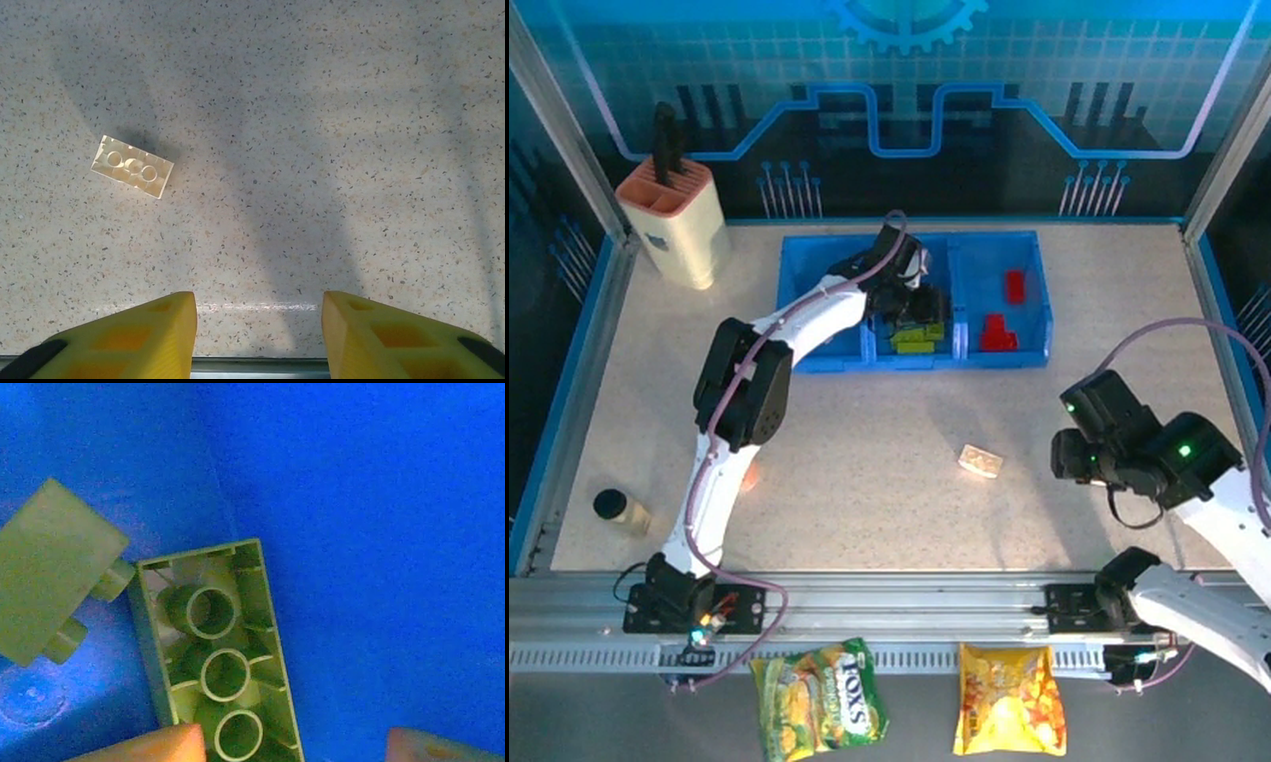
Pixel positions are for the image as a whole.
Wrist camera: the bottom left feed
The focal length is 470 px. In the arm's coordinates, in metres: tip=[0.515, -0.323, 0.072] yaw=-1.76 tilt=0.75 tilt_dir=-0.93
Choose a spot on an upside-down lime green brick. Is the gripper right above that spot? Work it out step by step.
Upside-down lime green brick: pixel (219, 665)
Going straight down, the gripper lands at: (234, 720)
Offset right in the image ≈ -0.003 m
Offset up in the image ≈ 0.014 m
Image right, in the arm's axes = (cos(yaw), sin(yaw)) = (cos(-1.76), sin(-1.76)) = (-0.188, -0.982)
Image up, in the arm's axes = (-sin(yaw), cos(yaw)) = (0.982, -0.188)
Move = offset right × image right + offset up × image up = -0.003 × (-0.188, -0.982) + 0.014 × (0.982, -0.188) = (0.014, 0.000) m
New position = tip + move = (0.515, -0.323) + (0.014, 0.000) = (0.529, -0.323) m
Distance to move = √(0.014² + 0.000²) = 0.014 m
Lined up (within 0.02 m)? 0.014 < 0.02, so yes
